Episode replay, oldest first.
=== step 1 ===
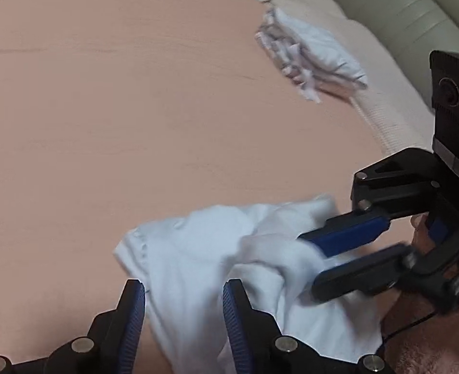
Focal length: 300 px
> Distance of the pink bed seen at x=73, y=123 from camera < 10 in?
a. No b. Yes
b
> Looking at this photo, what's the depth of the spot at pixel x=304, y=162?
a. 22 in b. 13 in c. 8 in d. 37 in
b
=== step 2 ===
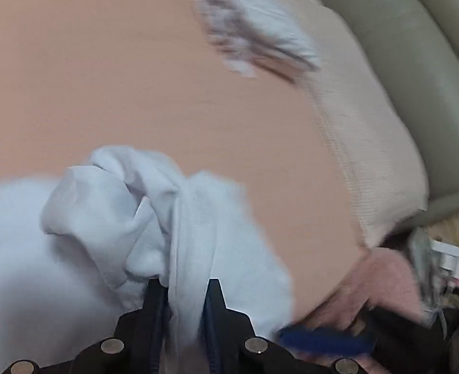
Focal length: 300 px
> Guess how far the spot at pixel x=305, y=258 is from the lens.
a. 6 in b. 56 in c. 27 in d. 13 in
d
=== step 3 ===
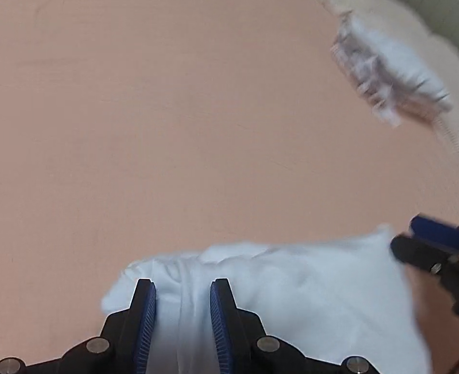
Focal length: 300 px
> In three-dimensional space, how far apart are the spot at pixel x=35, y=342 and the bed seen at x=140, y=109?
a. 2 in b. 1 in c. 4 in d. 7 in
d
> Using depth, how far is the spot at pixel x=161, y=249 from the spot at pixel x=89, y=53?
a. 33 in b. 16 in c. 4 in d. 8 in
d
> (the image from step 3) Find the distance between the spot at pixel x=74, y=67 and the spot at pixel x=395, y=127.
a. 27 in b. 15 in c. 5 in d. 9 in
b
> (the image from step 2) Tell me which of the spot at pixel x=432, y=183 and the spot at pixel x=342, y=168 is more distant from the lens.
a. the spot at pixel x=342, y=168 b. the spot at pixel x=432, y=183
b
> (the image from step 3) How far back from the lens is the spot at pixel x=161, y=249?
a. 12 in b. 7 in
b
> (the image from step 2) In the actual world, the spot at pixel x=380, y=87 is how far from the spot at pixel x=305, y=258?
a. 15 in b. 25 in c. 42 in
b
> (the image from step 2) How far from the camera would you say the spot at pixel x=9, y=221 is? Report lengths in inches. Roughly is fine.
5 in.
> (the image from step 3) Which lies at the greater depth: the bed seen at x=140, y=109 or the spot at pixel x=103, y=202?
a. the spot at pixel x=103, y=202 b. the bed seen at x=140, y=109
b
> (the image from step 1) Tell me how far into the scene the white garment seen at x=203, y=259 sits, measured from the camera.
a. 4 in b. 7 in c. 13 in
b
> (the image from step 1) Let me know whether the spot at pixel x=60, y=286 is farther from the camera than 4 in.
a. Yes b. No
a
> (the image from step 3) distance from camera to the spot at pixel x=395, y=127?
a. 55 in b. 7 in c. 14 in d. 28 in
c
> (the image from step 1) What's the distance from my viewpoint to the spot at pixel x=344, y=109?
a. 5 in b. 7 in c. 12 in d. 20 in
d
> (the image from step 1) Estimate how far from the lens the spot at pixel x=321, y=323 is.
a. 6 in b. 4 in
a
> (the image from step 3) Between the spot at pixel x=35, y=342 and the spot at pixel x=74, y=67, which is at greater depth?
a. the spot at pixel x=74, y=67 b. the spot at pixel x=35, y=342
a
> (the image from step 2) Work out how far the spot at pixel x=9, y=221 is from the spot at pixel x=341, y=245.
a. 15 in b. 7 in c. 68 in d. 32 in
a
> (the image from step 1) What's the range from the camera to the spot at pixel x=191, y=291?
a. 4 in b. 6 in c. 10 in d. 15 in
b
